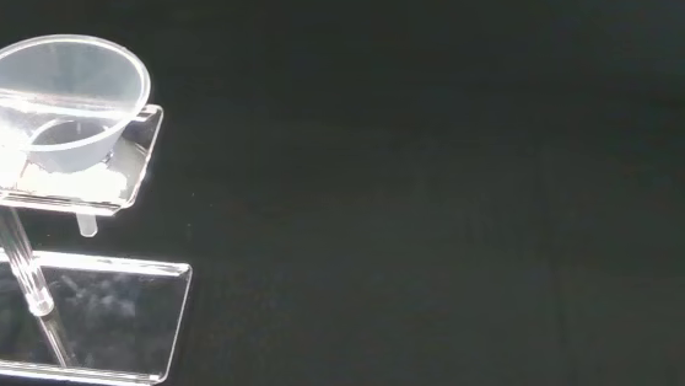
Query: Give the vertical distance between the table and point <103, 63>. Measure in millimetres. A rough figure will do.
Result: 203 millimeters
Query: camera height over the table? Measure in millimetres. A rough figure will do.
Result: 466 millimeters
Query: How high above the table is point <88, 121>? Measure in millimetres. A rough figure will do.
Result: 183 millimeters
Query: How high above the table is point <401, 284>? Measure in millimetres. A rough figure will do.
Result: 0 millimeters
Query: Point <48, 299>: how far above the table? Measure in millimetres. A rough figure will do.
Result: 16 millimeters
